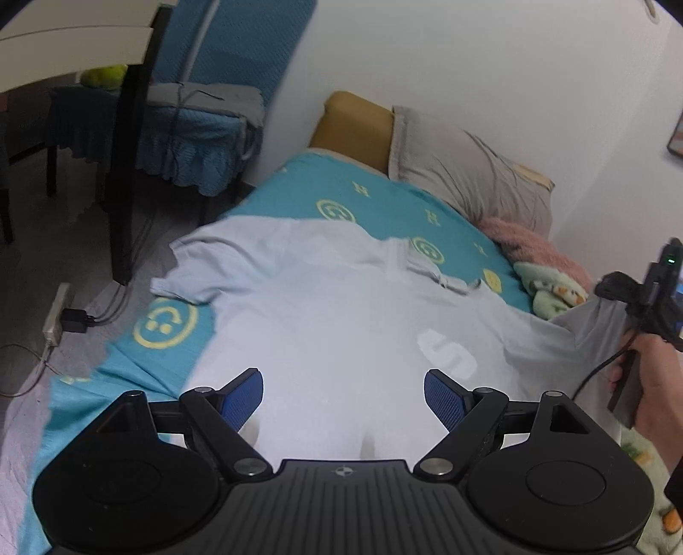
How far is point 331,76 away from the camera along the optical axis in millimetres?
916

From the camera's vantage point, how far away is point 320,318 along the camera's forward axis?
332 millimetres

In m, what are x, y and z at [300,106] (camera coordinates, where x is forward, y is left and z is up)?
(0.991, 0.160, 0.694)

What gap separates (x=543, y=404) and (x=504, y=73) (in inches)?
48.56

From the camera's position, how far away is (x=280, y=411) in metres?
0.233

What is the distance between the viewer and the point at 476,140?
897mm

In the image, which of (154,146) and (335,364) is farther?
(154,146)

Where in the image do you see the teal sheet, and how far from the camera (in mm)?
(384, 201), 722 mm

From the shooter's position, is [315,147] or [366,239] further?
[315,147]

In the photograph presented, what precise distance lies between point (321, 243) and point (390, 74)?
2.816ft

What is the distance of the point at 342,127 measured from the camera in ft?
2.945

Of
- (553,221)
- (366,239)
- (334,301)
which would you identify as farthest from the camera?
(553,221)

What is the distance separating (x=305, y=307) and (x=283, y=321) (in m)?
0.037

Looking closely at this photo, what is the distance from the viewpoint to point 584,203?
1.048 m

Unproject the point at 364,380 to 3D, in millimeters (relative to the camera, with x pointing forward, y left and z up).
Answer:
(291, -18, -76)

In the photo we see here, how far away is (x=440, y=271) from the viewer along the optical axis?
0.532m

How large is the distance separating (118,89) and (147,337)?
0.917 m

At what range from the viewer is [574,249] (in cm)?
106.4
